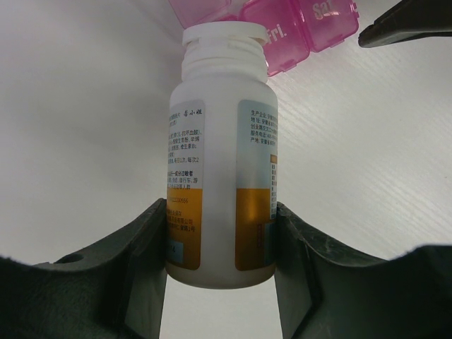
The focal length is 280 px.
true length of the white bottle at (223, 138)	10.5 centimetres
the white bottle at (223, 138) z distance from camera	10.6 centimetres
breadth of the white bottle at (223, 138)	4.5 centimetres
